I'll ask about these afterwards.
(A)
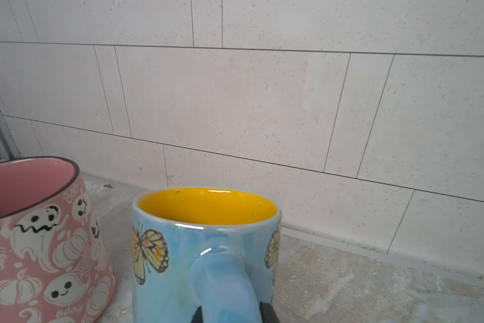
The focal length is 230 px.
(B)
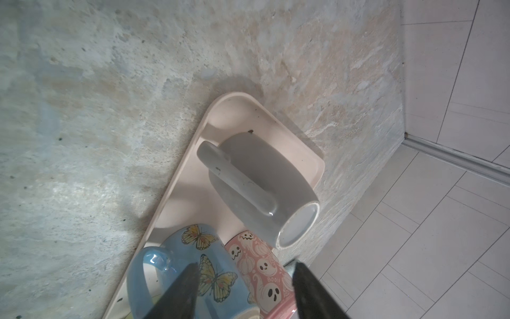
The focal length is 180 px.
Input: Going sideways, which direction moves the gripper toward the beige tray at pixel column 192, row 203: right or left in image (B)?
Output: Left
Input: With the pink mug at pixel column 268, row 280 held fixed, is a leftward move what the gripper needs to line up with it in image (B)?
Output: No
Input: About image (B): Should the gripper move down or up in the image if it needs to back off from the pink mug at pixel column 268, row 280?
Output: Up
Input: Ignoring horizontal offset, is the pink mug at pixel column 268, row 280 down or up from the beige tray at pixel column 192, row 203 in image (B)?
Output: Down
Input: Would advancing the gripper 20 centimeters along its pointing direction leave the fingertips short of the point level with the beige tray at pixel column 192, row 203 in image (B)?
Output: No
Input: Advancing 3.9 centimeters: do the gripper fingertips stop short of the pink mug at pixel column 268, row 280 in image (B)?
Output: Yes
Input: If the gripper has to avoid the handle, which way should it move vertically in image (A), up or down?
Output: Down
